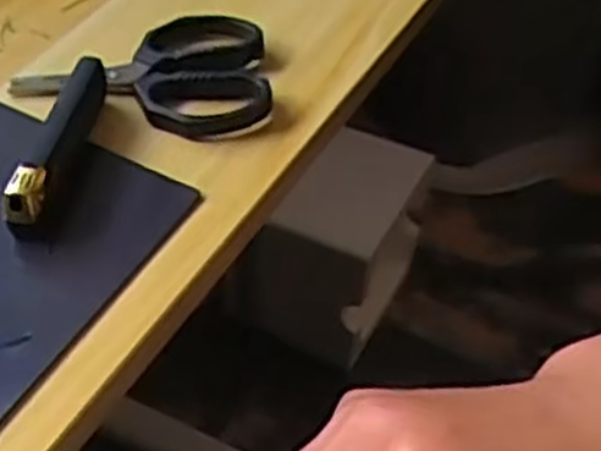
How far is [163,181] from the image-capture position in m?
0.339

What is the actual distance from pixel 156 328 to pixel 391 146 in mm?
979

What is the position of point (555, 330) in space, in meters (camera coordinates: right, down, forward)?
(0.354, 0.148, 1.408)

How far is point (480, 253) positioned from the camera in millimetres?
1465

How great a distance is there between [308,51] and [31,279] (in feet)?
0.519

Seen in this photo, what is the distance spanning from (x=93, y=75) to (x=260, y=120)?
0.065m

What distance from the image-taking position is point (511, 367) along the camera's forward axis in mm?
1405

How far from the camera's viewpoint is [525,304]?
142.4 cm

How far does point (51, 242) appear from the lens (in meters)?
0.312

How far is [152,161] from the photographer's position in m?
0.341

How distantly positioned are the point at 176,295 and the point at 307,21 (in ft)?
0.542

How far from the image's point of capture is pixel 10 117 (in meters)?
0.353

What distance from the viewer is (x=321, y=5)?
0.429 metres

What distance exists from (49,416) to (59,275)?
56 millimetres

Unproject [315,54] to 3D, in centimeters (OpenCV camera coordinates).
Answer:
(0.6, -7.1, 40.2)

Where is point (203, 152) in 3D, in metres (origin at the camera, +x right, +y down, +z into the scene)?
(-0.036, -0.027, 0.349)

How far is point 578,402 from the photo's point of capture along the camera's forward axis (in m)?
0.306
